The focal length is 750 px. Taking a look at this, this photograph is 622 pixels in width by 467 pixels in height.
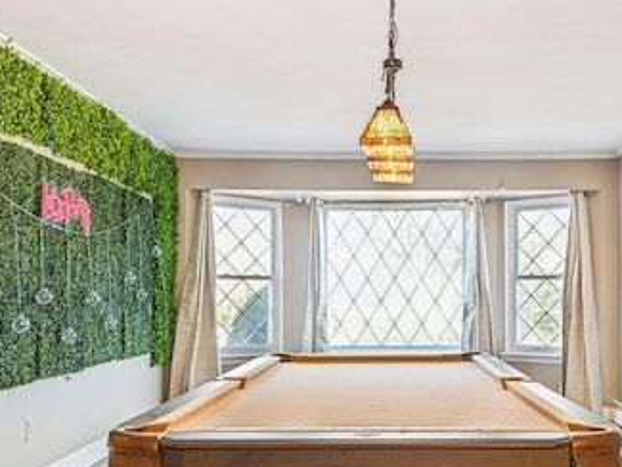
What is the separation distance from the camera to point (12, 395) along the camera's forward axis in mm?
3796

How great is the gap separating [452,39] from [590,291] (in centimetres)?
329

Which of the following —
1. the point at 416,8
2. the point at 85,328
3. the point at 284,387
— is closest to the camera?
the point at 284,387

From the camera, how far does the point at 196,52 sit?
3.76 m

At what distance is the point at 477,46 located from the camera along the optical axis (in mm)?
3484

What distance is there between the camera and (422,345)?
660 centimetres

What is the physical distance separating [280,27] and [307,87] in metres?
0.92

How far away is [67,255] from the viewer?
4.37m

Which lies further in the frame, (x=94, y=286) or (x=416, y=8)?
(x=94, y=286)

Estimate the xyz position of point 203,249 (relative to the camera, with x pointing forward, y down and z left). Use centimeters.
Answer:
(622, 14, 85)

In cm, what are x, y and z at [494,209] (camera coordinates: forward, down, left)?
(647, -21, -162)

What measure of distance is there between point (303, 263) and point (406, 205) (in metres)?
1.05

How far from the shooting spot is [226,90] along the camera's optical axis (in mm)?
4409

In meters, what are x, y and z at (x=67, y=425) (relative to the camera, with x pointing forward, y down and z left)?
(4.43, 1.11, 1.38)

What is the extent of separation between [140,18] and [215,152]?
9.60ft

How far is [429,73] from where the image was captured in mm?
3922

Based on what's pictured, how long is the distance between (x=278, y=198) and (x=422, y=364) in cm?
342

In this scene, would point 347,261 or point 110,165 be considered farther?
point 347,261

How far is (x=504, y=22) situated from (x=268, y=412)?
2.03 meters

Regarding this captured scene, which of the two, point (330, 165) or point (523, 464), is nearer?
point (523, 464)

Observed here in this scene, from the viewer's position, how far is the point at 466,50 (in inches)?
139

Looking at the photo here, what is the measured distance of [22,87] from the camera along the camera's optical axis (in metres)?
3.88

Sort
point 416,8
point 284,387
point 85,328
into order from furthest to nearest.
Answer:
point 85,328
point 416,8
point 284,387
